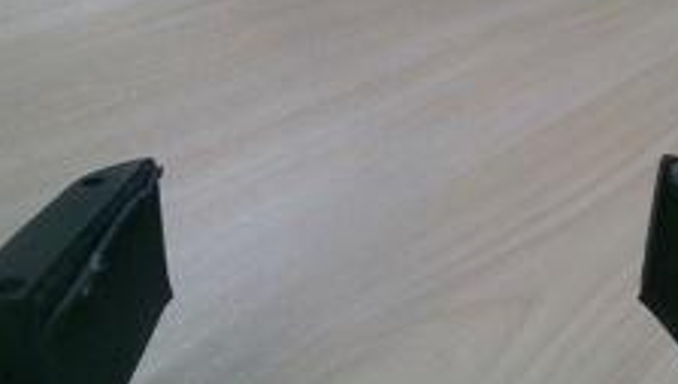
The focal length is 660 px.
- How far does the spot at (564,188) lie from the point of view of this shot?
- about 19.3 cm
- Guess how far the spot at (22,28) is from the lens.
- about 17.2 cm
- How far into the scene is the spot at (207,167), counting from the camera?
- about 16.7 cm
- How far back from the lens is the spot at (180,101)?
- about 17.4 cm
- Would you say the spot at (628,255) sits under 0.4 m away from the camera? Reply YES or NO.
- YES
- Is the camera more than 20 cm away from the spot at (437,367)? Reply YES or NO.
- NO
